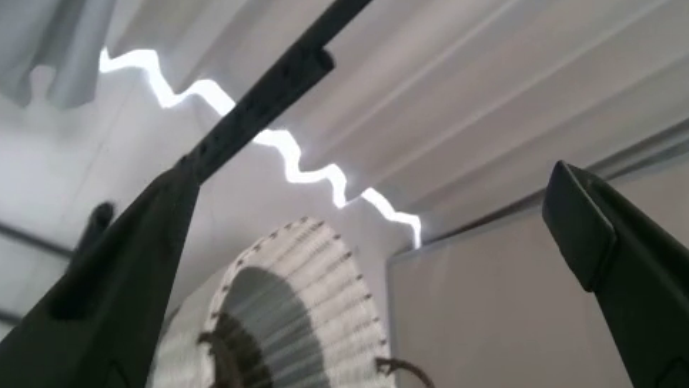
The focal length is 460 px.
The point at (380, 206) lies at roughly 160 centimeters from the camera.
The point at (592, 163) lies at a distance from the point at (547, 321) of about 52 centimeters.
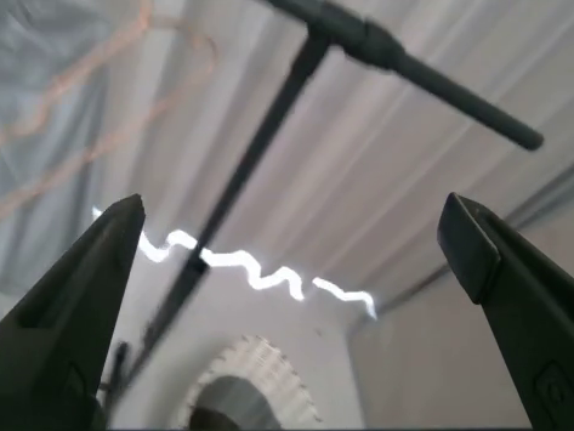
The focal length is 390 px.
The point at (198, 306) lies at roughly 133 centimeters from the camera.
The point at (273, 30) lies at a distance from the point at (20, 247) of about 69 centimeters.
